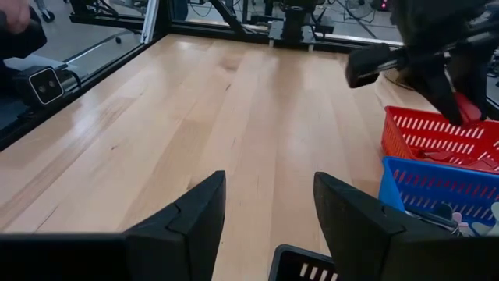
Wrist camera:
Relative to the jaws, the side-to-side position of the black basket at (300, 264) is 1 inch to the right.
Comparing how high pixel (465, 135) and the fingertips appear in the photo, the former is higher.
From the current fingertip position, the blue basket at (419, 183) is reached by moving 7 inches to the right, 3 inches down and 5 inches forward.
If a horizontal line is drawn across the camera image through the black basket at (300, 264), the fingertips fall above it.
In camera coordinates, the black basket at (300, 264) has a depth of 7 inches.
